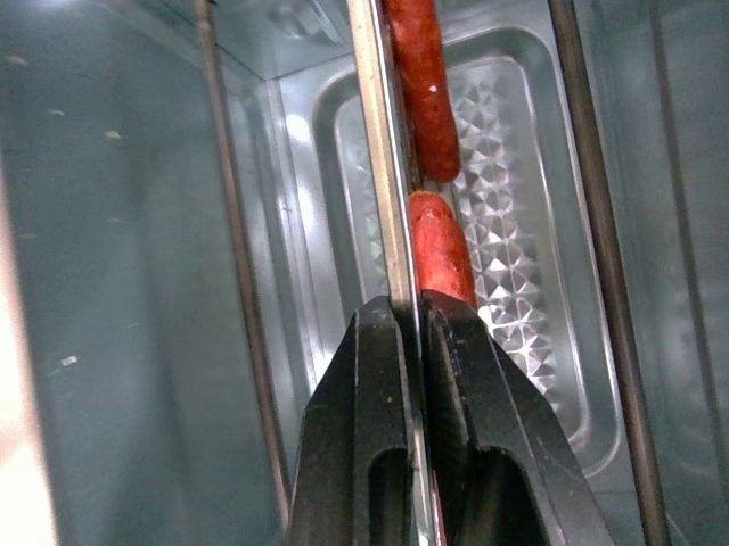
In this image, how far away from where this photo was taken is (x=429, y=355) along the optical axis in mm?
78

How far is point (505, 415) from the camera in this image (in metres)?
0.061

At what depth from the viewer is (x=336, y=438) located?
0.060m

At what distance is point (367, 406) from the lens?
0.062m

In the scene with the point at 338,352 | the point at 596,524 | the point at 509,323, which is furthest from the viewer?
the point at 509,323

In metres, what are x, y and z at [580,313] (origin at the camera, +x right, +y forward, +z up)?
(0.125, 0.252, -0.023)

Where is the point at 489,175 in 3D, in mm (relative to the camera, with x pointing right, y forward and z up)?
(76, 263, 57)

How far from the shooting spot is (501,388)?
0.064 meters

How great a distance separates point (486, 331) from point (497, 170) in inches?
8.28

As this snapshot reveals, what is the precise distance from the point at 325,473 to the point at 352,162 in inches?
9.57

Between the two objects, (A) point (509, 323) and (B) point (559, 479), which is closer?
(B) point (559, 479)

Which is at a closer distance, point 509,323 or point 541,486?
point 541,486

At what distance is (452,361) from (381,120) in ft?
0.145

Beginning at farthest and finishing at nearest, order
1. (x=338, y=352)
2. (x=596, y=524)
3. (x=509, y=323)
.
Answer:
1. (x=509, y=323)
2. (x=338, y=352)
3. (x=596, y=524)

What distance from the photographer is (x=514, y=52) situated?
0.255m

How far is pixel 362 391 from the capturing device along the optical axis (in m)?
0.064

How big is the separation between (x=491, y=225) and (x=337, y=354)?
0.695 feet

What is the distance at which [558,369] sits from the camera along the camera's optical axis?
0.257 meters

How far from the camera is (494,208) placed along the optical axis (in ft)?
0.863

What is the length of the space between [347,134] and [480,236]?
0.336 feet

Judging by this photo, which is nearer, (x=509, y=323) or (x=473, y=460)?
(x=473, y=460)

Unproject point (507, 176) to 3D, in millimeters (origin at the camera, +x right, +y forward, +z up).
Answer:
(87, 261, 56)
